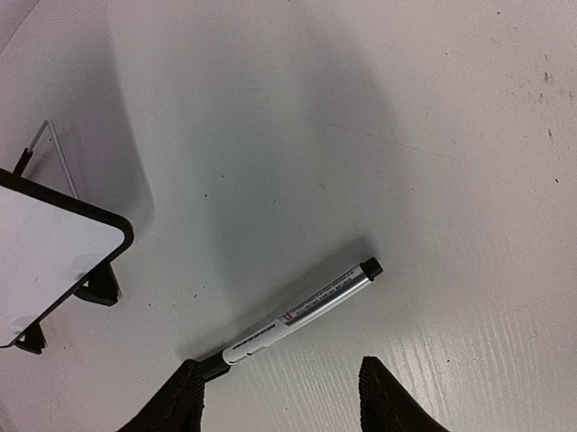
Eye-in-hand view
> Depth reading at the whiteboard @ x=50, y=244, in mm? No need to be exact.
142 mm
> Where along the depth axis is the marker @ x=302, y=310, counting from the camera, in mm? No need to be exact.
153 mm
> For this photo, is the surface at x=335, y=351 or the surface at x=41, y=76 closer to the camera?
the surface at x=335, y=351
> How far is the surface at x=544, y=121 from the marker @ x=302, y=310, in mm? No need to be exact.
164 mm
